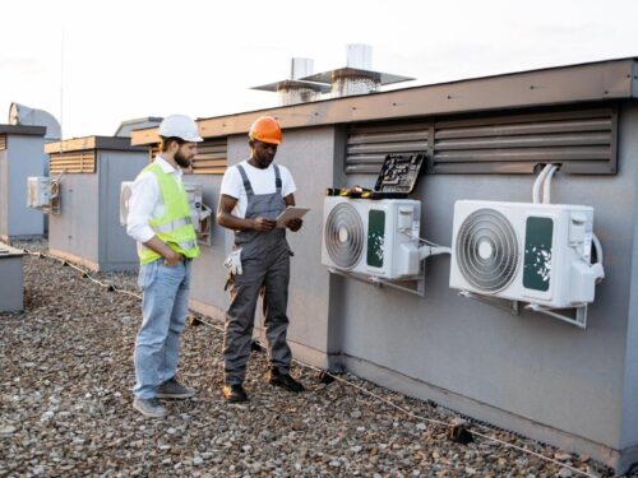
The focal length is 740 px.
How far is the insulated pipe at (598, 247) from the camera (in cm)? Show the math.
Opposite edges: (594, 233), (599, 264)
True span ≈ 16.4 cm
Apparent span = √((599 − 594)² + (264 − 233)²) = 31 px
Depth = focal length × true span / apparent span = 740 × 16.4 / 31 = 391.5 cm
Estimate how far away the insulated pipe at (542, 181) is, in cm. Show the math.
Opposite edges: (548, 163), (539, 203)
True span ≈ 22.9 cm
Apparent span = √((548 − 539)² + (203 − 163)²) = 41 px
Depth = focal length × true span / apparent span = 740 × 22.9 / 41 = 413.3 cm
